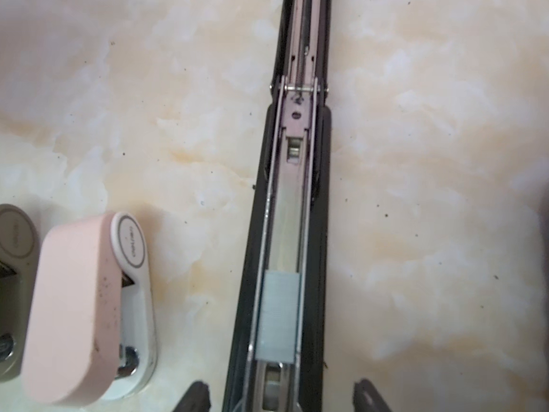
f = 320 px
- farther object (pixel (x=533, y=216) | pixel (x=5, y=62)): Pixel (x=5, y=62).
- pixel (x=60, y=341) observed depth: 97 mm.
- pixel (x=119, y=391) camera depth: 124 mm.
- nearer item, pixel (x=357, y=353) vs pixel (x=481, y=7): Pixel (x=357, y=353).
- camera-to-pixel (x=272, y=335) distance: 100 mm.
